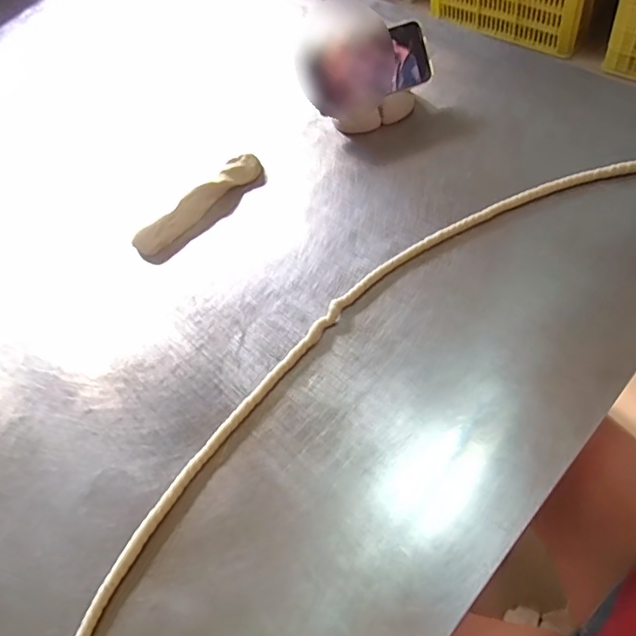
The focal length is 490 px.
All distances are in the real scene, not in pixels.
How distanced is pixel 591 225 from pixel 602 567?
36.0 centimetres

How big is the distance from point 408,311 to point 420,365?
2.38 inches

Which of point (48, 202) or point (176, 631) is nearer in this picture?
point (176, 631)

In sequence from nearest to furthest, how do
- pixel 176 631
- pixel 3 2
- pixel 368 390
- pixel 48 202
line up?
pixel 176 631 < pixel 368 390 < pixel 48 202 < pixel 3 2

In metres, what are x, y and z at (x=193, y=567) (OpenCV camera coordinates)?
(-0.091, 0.191, 0.396)

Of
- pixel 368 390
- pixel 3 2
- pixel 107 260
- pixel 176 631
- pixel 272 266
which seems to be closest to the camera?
pixel 176 631

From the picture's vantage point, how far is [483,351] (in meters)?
0.440

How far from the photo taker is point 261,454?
43.5cm

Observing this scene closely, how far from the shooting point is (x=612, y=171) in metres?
0.529

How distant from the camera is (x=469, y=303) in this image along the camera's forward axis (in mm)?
466

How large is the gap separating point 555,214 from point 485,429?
0.876ft

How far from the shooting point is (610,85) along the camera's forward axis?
2.101 feet

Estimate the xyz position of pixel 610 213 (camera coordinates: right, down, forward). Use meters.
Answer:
(0.329, -0.117, 0.514)

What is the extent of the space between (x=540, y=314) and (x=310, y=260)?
0.246 m

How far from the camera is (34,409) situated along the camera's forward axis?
0.510 meters

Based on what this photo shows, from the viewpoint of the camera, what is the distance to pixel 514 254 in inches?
19.33

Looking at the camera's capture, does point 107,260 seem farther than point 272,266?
Yes

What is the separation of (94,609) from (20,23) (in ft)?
3.532

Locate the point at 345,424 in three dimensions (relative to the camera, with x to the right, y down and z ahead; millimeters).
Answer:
(27, 93, 431)

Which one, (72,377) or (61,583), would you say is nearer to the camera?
(61,583)

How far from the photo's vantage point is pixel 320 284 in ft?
1.724

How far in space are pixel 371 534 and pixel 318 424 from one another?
0.101 metres

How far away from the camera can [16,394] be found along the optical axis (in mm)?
524
